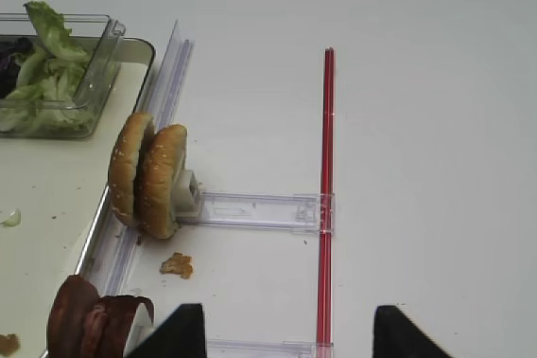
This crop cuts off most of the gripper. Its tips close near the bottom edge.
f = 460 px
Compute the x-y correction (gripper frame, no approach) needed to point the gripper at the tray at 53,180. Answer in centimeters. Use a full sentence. The alignment correction needed for the tray at 53,180 in the gripper frame is 21.2 cm left and 5.3 cm down.
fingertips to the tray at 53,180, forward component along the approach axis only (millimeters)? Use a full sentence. The gripper's remaining advance to be level with the tray at 53,180 is 304 mm.
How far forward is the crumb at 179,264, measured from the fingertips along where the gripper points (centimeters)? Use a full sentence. The forward offset of the crumb at 179,264 from the gripper's fingertips along the gripper's pointing direction is 23.3 cm.
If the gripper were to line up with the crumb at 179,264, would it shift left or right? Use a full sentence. In this image, the crumb at 179,264 sits on the gripper's left.
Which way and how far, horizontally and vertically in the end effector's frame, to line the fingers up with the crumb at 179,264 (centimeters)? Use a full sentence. To line the gripper up with the crumb at 179,264 in its own frame, it should move 8.8 cm left and 10.2 cm down.
